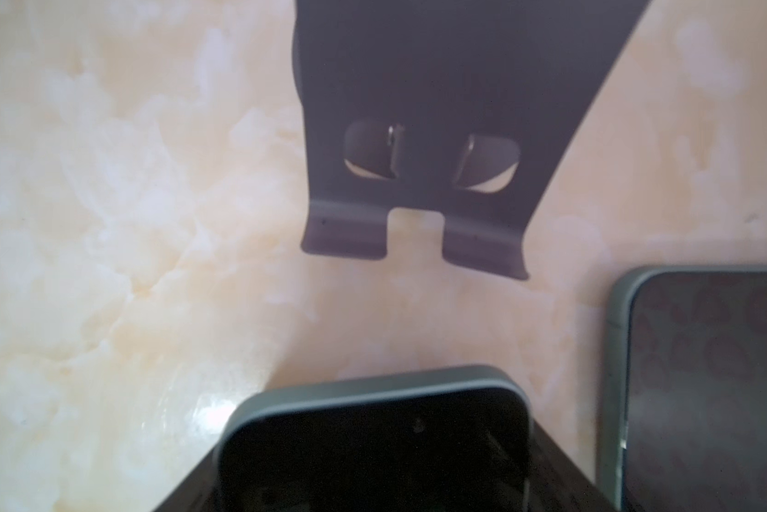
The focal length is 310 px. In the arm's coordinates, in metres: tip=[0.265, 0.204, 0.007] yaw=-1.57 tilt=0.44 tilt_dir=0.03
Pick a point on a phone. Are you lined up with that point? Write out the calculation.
Phone: pixel (711, 447)
Going straight down, the gripper lands at: (376, 419)
Offset right in the image ≈ 0.095 m
Offset up in the image ≈ -0.002 m
Image right, in the arm's axes = (cos(yaw), sin(yaw)) = (cos(-1.57), sin(-1.57)) = (0.001, -1.000)
Image up, in the arm's axes = (-sin(yaw), cos(yaw)) = (1.000, 0.001)
Move = offset right × image right + offset up × image up = 0.095 × (0.001, -1.000) + (-0.002) × (1.000, 0.001) = (-0.002, -0.095) m
New position = tip + move = (0.265, 0.204) + (-0.002, -0.095) = (0.263, 0.109) m
Length of the move = √((-0.002)² + (-0.095)²) = 0.095 m
Lined up (within 0.02 m)? 0.095 ≥ 0.02, so no
